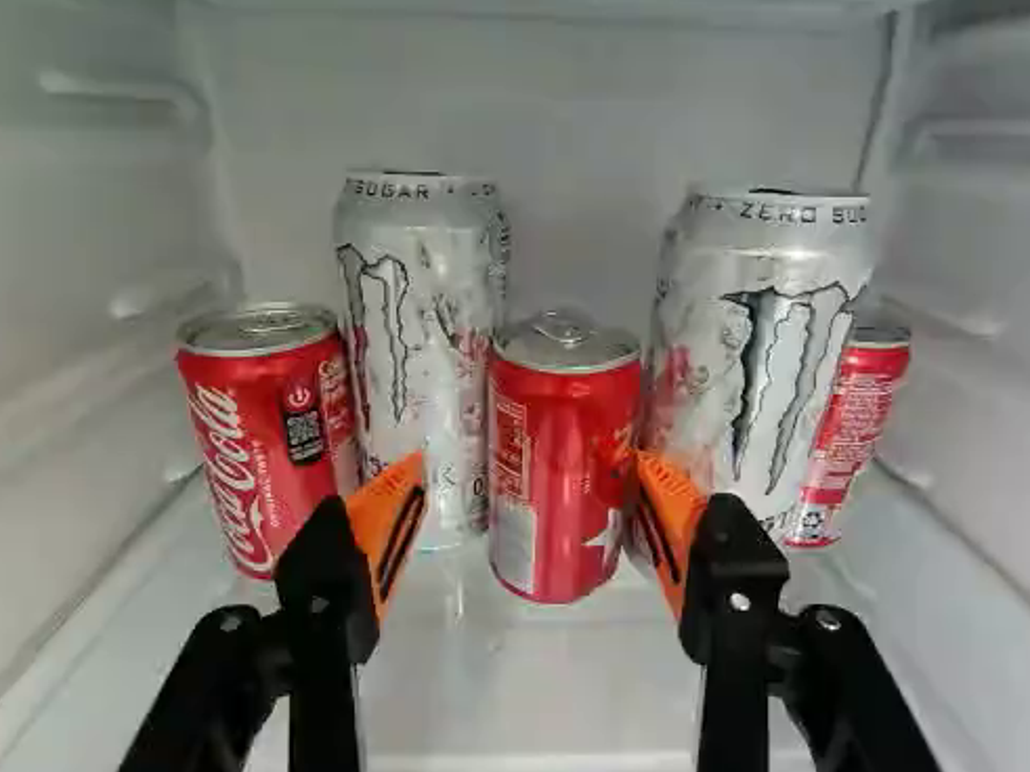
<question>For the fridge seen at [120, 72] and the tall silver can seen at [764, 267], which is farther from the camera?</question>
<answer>The fridge is the farther one.</answer>
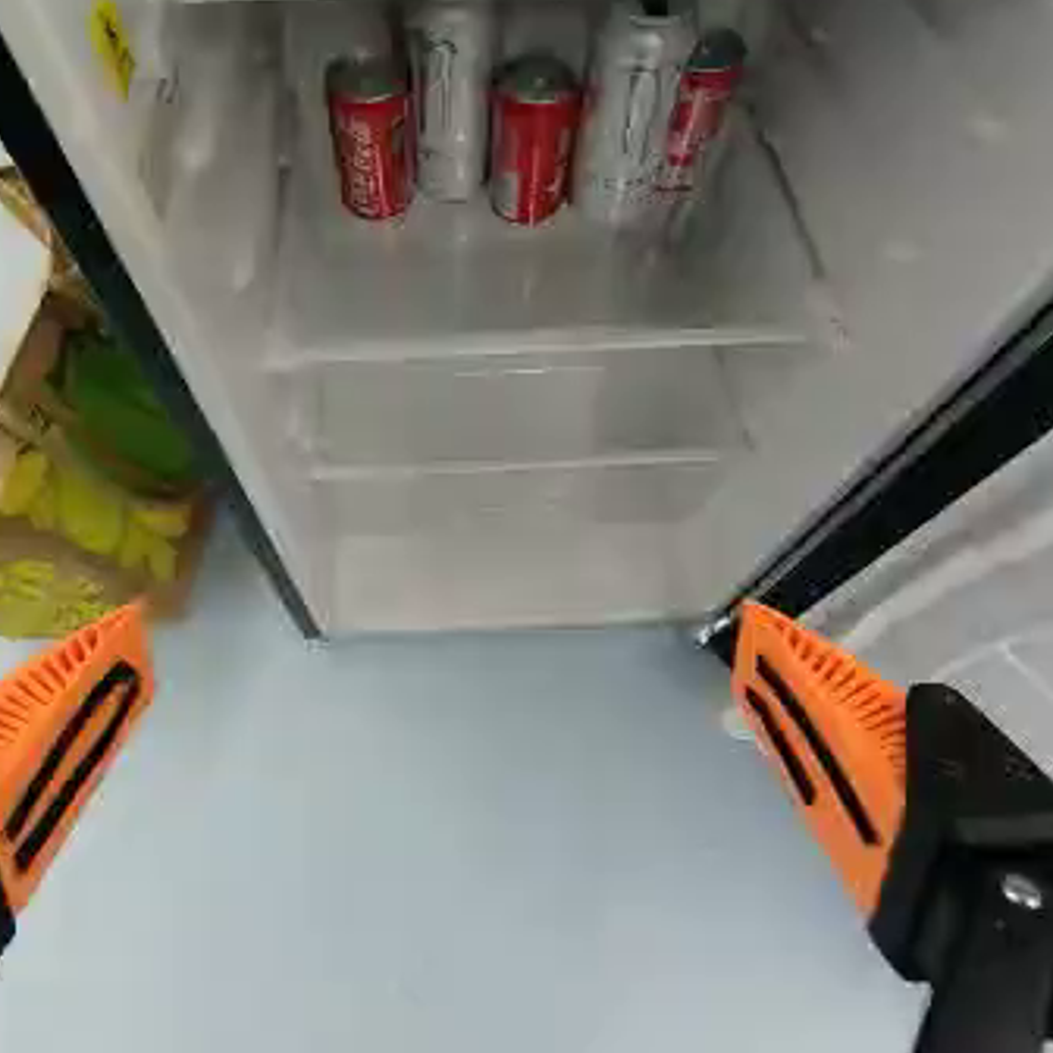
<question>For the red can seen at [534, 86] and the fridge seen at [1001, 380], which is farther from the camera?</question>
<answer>The red can is the farther one.</answer>
